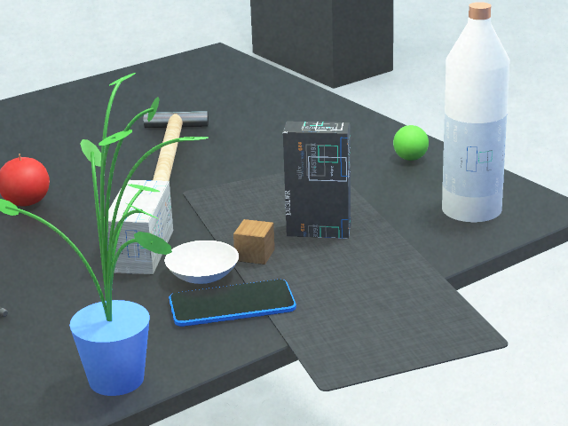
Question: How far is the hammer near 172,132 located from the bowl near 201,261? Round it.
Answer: 0.4m

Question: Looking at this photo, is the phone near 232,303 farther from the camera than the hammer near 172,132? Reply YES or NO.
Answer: NO

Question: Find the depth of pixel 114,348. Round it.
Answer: 1.4m

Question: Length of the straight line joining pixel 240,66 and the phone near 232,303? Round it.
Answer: 0.9m

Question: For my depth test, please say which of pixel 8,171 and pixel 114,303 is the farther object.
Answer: pixel 8,171

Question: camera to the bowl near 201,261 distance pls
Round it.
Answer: 1.7m

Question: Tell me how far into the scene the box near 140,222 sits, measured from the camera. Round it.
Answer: 1.6m

